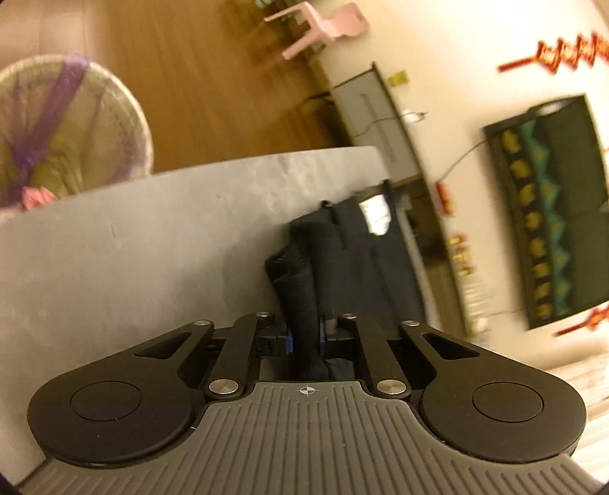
Operator: Let me check the distance from the point at (x=501, y=259) to the grey table near (x=160, y=236). Use metres.
Robot: About 2.03 meters, straight-line.
Operator: how far is the point at (x=154, y=224) from the point at (x=376, y=16) in real life
Use metres.
Robot: Straight line: 2.10 meters.
Operator: How far does the grey table near (x=160, y=236) lie from the point of view of this shot, in metres?
Robot: Maybe 0.14 meters.
Operator: Report the depth difference of the point at (x=416, y=136) with respect to the point at (x=100, y=315). Use metres.
Robot: About 1.55 meters.
Operator: Any idea how far the point at (x=513, y=261) is from the point at (x=100, y=315), in metres?
Robot: Around 2.09 meters, point to point.
Operator: camera to the point at (x=154, y=224) distance pls
Use metres.
Robot: It's 0.14 meters away.
Operator: What's the depth to the point at (x=501, y=259), in metres?
Robot: The camera is 1.62 meters from the point at (x=501, y=259).
Operator: distance from camera to the point at (x=376, y=16), in metres?
Robot: Somewhere near 1.48 meters.
